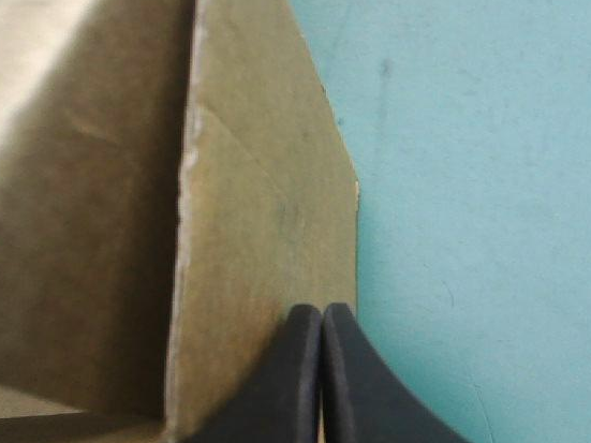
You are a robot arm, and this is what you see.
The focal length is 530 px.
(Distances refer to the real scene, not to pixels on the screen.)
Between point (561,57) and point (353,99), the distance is 104 millimeters.
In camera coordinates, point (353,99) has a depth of 276 millimeters.
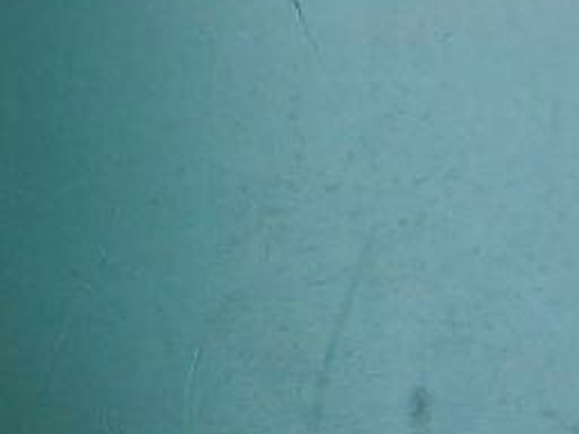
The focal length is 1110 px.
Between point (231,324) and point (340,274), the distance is 38 millimeters.
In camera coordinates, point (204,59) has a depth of 389 millimeters.
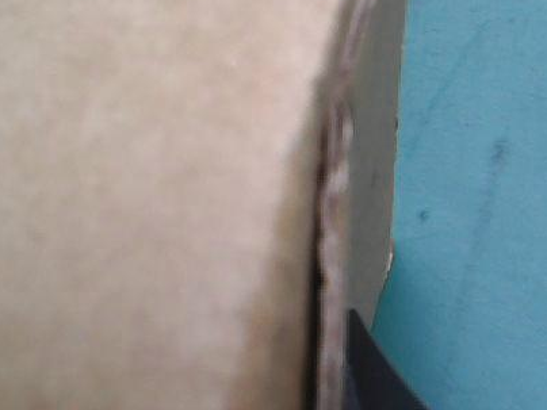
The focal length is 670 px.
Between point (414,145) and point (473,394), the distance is 93 millimeters.
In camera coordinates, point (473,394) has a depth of 220 millimeters.
